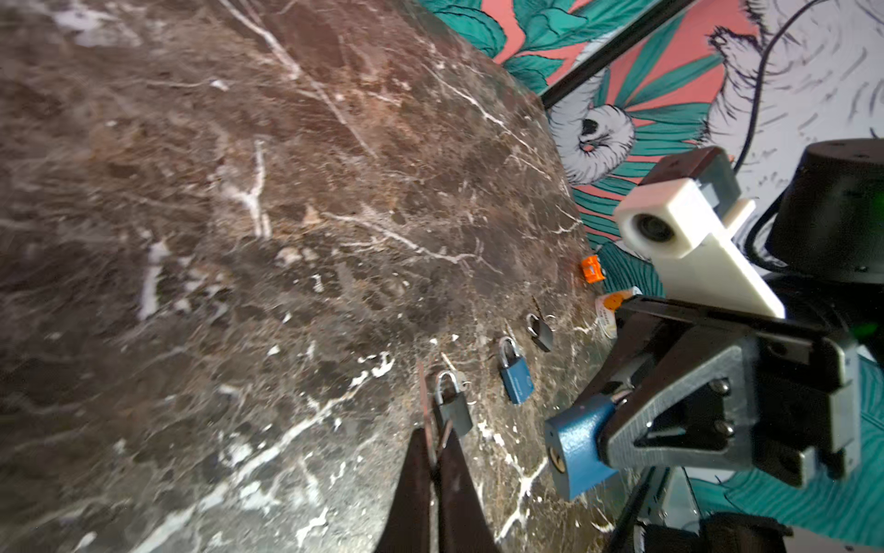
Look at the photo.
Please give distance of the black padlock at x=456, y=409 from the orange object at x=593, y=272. roughly 40.8 cm
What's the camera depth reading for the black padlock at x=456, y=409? roughly 25.5 cm
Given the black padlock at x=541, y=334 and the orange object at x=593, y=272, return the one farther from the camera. the orange object
